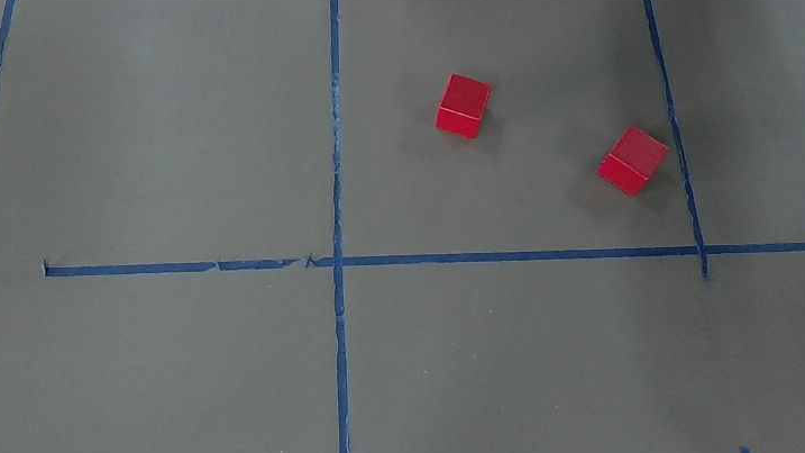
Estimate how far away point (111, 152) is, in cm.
87.6
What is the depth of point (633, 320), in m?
0.822
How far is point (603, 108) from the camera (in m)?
0.929
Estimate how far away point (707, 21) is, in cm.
98.4
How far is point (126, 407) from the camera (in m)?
0.769
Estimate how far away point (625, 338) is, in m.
0.814
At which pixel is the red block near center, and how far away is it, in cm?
(463, 107), 86.3 cm
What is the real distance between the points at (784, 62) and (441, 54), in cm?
42.8
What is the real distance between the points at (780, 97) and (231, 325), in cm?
70.2
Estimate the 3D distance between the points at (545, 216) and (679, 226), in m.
0.154
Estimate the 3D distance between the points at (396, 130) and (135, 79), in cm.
31.7
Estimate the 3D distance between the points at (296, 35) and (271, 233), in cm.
26.0
